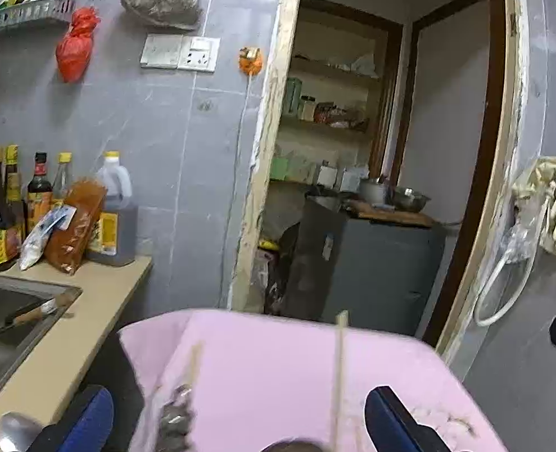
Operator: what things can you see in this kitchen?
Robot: there are bottles on a counter, a sink, a pink-covered table, wall switches, a hanging red bag, a grey cabinet with pots on top and some shelves.
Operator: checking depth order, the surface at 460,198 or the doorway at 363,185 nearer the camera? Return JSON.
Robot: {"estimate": "surface at 460,198"}
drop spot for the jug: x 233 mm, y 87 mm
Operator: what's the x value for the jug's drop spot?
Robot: the x value is 233 mm.
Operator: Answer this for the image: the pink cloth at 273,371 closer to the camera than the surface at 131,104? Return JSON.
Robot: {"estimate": true}
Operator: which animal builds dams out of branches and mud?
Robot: a beaver
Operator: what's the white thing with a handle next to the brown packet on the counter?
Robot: a plastic jug of dark liquid
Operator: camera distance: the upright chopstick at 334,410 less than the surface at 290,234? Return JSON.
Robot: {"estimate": true}
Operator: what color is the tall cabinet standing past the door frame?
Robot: it's dark grey.
